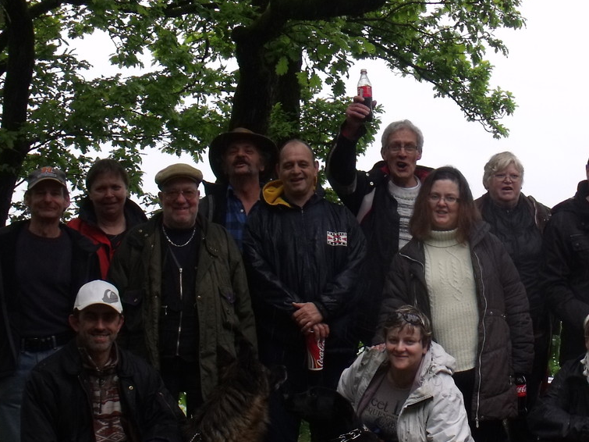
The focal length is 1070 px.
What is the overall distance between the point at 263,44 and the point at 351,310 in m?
3.65

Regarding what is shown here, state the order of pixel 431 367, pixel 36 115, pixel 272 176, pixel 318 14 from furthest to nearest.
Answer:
pixel 36 115 → pixel 318 14 → pixel 272 176 → pixel 431 367

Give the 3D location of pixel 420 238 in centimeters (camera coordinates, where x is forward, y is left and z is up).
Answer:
(639, -76, -11)

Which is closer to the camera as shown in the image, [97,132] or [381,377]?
[381,377]

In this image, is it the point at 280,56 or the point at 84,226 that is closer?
the point at 84,226

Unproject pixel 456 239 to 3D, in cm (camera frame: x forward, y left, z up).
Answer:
(636, -98, -11)

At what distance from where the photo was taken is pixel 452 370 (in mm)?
6064

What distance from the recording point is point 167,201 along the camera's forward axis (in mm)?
6336

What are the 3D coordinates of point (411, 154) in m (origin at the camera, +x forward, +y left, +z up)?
(6.84, -0.75, 0.43)

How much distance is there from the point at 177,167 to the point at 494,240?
1933 mm

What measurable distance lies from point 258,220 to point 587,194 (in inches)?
81.5

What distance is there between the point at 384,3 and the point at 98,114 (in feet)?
18.1

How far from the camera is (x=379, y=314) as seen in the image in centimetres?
641

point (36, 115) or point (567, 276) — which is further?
point (36, 115)

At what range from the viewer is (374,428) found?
6009 mm

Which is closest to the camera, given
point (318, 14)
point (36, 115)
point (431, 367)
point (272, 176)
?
point (431, 367)

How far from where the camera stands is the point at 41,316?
20.5 ft

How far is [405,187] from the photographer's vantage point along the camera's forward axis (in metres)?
6.87

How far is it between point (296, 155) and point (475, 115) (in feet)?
29.5

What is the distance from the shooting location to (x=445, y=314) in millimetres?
6265

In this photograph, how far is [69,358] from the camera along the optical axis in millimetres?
5813

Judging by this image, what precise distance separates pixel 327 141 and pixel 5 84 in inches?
163

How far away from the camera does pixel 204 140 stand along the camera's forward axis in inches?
547
